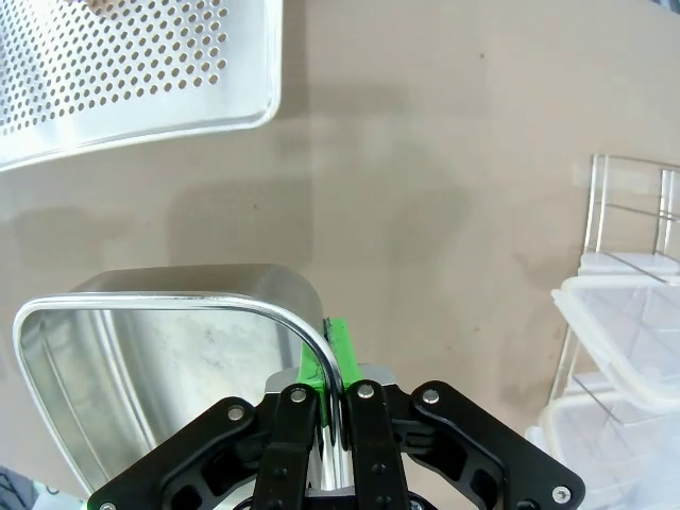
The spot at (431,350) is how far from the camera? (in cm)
28.9
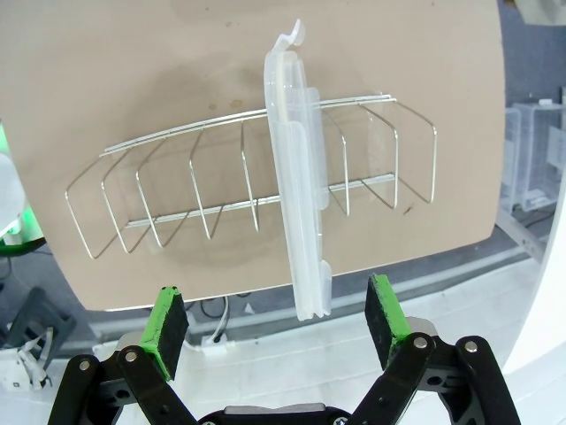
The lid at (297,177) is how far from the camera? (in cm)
16.3
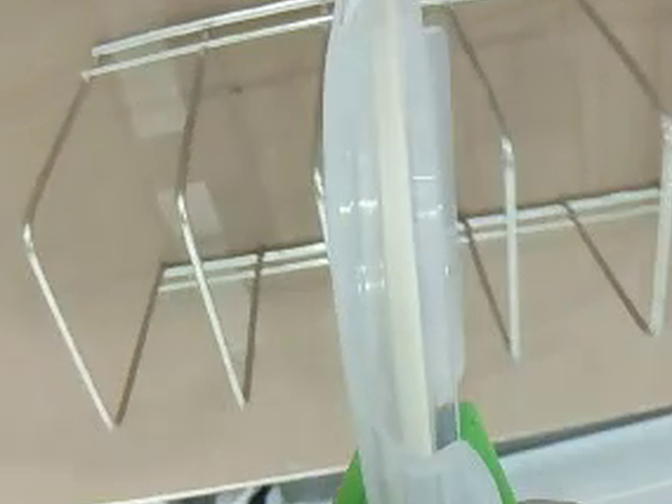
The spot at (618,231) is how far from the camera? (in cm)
31.1
